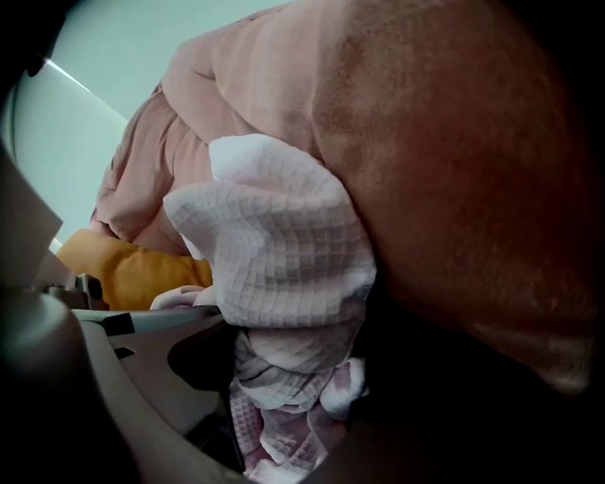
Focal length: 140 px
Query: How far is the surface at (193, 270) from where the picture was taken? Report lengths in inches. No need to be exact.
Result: 6in
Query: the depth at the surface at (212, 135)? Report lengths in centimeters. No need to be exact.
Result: 17cm
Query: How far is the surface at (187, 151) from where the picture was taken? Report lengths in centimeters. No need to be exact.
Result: 20cm
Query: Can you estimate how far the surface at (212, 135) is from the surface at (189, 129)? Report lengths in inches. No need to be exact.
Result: 3in
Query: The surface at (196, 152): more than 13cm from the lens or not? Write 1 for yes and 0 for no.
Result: 1
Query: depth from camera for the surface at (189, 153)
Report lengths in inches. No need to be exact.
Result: 8in
